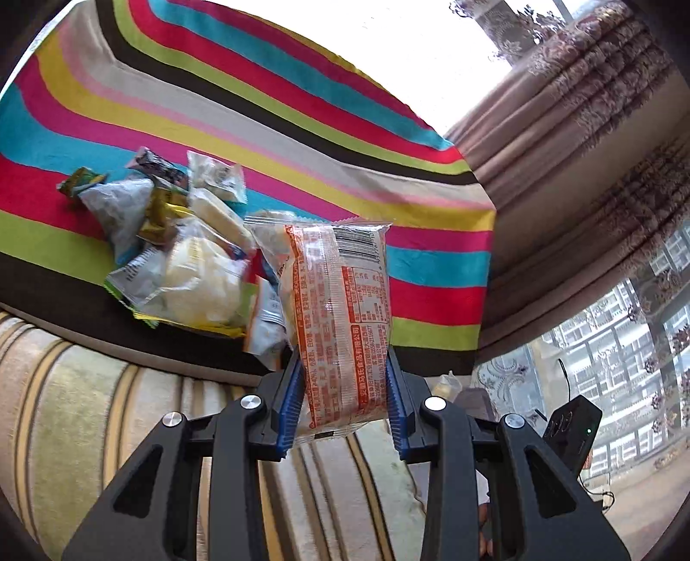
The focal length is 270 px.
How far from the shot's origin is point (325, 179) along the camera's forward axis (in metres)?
0.423

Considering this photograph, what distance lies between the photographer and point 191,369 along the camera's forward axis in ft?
0.585

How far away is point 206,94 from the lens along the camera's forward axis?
310 mm

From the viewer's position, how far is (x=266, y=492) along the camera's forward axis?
12.0 cm

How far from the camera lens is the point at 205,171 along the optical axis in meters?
0.246

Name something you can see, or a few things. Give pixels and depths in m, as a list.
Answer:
- cake packet (341, 319): 0.105 m

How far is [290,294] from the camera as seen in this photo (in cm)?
10.5

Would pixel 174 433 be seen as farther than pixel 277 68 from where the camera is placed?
No

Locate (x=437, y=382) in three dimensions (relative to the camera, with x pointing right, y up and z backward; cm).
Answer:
(13.2, -13.8, -35.3)

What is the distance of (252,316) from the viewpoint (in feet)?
0.615

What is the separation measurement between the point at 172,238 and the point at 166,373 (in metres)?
0.105

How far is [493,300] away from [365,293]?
977 millimetres

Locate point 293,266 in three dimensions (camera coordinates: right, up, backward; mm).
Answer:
(-21, 8, -106)

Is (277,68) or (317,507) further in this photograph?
(277,68)

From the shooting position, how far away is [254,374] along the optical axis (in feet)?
0.685

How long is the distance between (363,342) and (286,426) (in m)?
0.047

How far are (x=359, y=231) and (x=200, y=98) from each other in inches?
16.30

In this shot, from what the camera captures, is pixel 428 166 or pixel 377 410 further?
pixel 428 166
